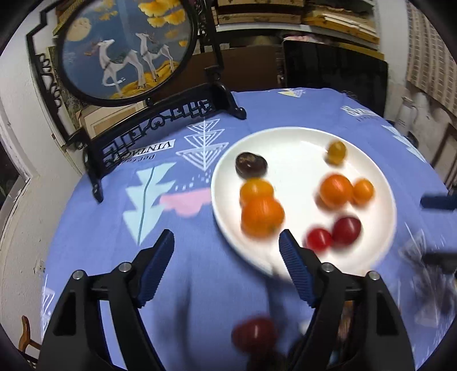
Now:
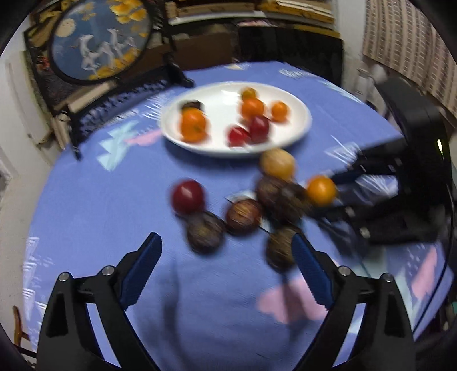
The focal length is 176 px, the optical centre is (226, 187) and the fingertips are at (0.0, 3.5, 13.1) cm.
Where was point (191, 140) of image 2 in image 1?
[259, 237]
